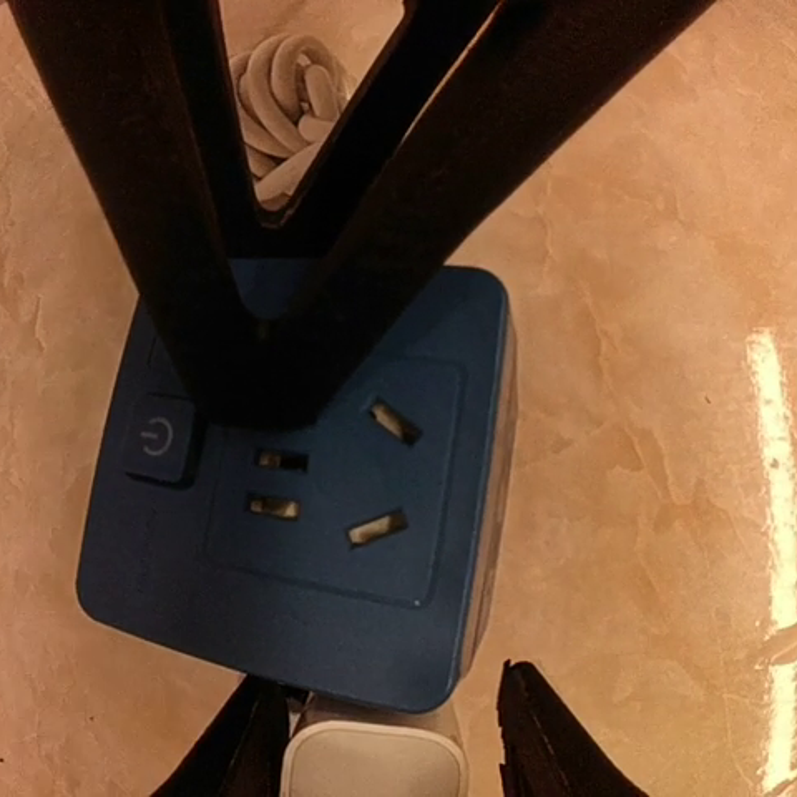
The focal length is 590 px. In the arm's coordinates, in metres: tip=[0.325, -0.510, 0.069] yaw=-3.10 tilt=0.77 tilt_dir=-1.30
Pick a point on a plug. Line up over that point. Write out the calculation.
Plug: at (371, 756)
Spot straight below the gripper: (392, 689)
Offset right in the picture ~ 0.002 m
Offset up in the picture ~ -0.006 m
Picture right, in the arm's axes = (cos(yaw), sin(yaw)) = (cos(-3.10), sin(-3.10)) = (-0.999, -0.042)
Picture up, in the arm's axes = (-sin(yaw), cos(yaw)) = (0.042, -0.999)
Move = offset right * picture right + offset up * picture up = 0.002 * (-0.999, -0.042) + (-0.006) * (0.042, -0.999) = (-0.002, 0.006) m
New position = tip + move = (0.325, -0.510) + (-0.002, 0.006) = (0.323, -0.504) m
Distance to move = sqrt((-0.002)**2 + 0.006**2) = 0.006 m
Lined up to begin with (within 0.02 m)? 0.006 < 0.02, so yes
